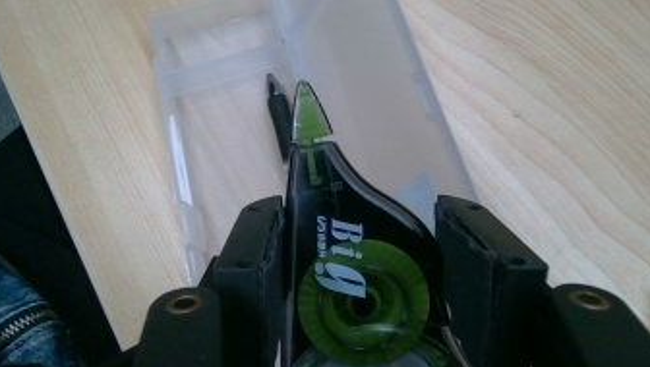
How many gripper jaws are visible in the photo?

Two jaws

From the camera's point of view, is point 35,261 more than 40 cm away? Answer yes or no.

no

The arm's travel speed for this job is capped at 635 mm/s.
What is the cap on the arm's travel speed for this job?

The arm's travel speed is capped at 635 mm/s.

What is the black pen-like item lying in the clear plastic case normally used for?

Writing

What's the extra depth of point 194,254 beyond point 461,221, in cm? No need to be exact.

12 cm

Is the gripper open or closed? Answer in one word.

Open

